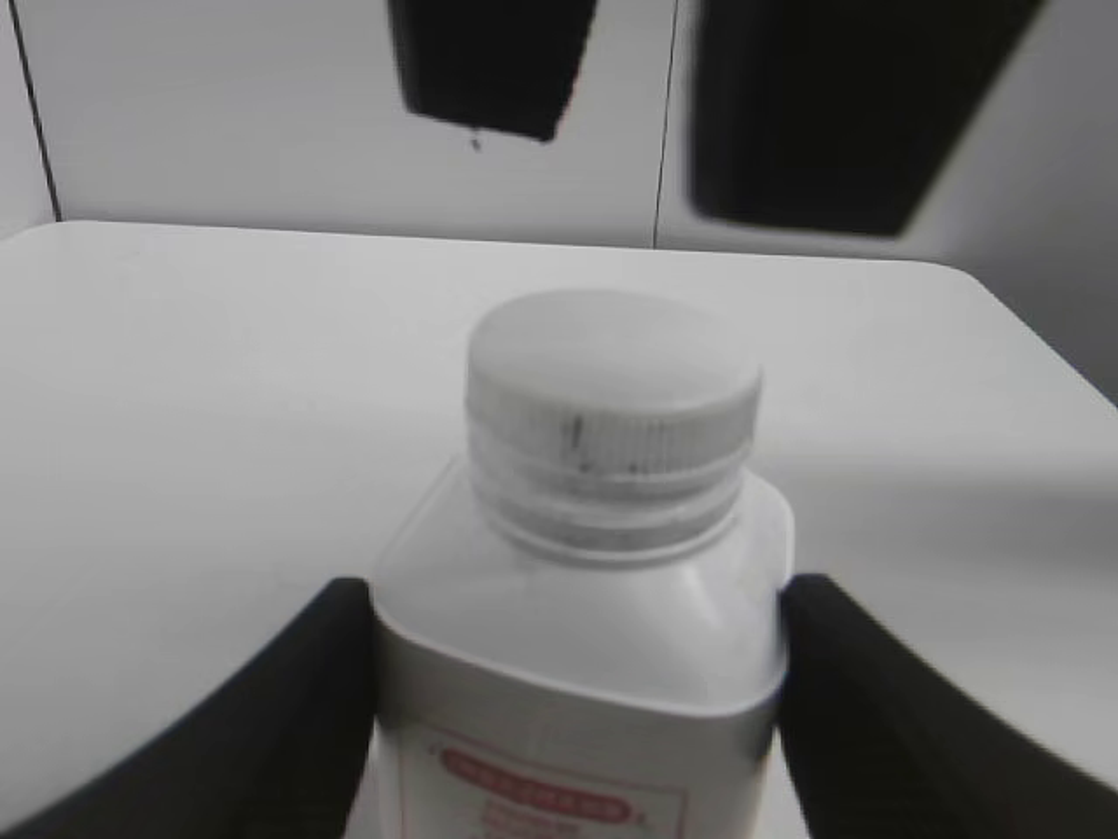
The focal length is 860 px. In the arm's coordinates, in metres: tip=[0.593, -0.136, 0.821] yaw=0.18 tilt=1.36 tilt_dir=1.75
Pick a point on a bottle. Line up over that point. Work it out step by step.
Bottle: at (577, 682)
Spot straight below the gripper: below the picture
Gap right in the picture ≈ -0.001 m
Gap up in the picture ≈ -0.020 m (as if seen from straight overhead; perspective puts the point's pixel above the landing spot)
Picture right, in the arm's axes = (cos(yaw), sin(yaw)) = (cos(0.18), sin(0.18)) = (0.984, 0.179)
Picture up, in the arm's axes = (-sin(yaw), cos(yaw)) = (-0.179, 0.984)
Move = gap right * picture right + gap up * picture up = -0.001 * (0.984, 0.179) + (-0.020) * (-0.179, 0.984) = (0.003, -0.020) m
Target = tip + move = (0.593, -0.136) + (0.003, -0.020) = (0.596, -0.156) m
Length of the move = sqrt(0.003^2 + (-0.020)^2) = 0.02022 m
Lined up before moving (within 0.02 m)? 0.02022 >= 0.02, so no
